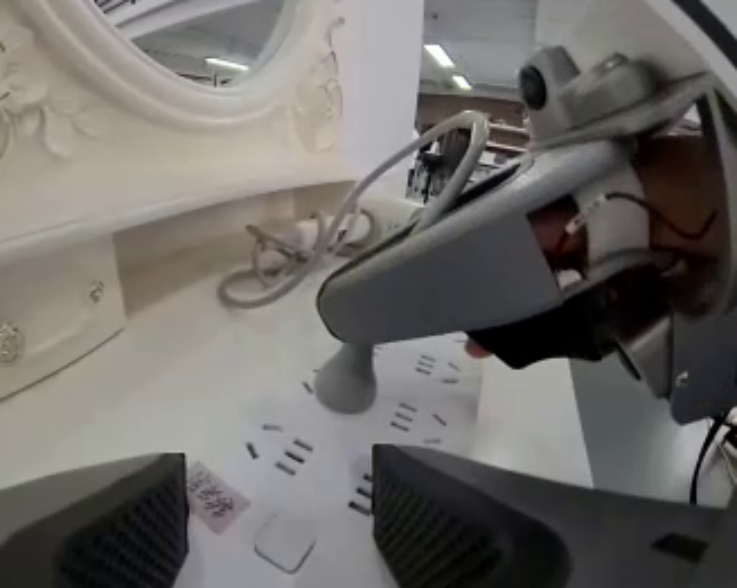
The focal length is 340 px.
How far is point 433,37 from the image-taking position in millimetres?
3992

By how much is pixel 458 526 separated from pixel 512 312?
5.7 cm

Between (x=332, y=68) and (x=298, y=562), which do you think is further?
(x=332, y=68)

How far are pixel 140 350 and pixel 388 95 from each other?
0.903m

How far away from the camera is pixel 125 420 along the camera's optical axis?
0.443 feet

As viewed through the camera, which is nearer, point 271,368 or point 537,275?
point 537,275

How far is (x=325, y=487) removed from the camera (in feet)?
0.378

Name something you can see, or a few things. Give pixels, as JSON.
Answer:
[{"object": "power strip", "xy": [429, 415]}, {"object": "plug", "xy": [352, 375]}]

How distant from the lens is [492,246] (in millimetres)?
91

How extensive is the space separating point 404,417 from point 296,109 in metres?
0.492

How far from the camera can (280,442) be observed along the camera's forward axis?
0.132 metres

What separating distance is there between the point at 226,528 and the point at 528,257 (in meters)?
0.121

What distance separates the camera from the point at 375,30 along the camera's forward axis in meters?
0.671

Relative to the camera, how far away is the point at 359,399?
157 millimetres

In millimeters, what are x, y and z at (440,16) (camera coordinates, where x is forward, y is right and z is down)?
(3461, 1039, -3275)

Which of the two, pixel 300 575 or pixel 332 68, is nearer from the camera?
pixel 300 575

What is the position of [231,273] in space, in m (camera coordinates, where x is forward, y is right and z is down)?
(0.309, -0.132, -0.020)

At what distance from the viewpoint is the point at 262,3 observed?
2.917 meters
